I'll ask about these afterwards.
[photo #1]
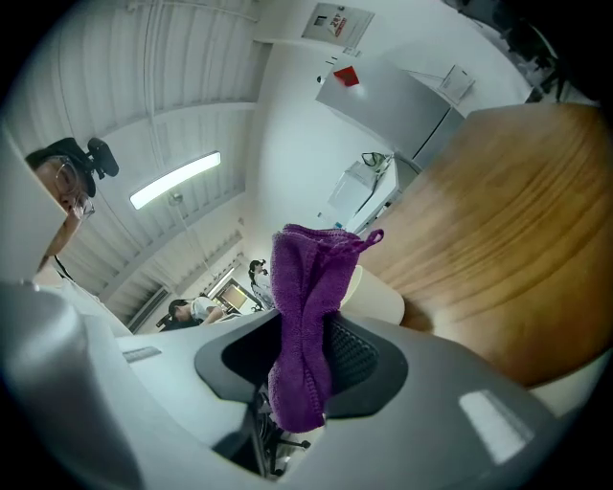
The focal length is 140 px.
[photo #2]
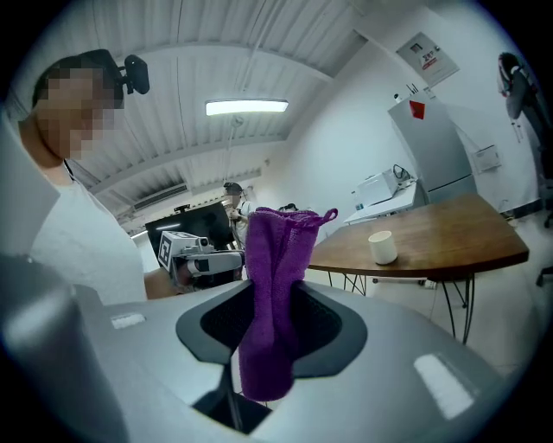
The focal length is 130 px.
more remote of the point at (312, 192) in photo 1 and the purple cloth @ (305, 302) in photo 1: point at (312, 192) in photo 1
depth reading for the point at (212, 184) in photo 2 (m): 3.95
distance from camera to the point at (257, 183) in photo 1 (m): 2.72
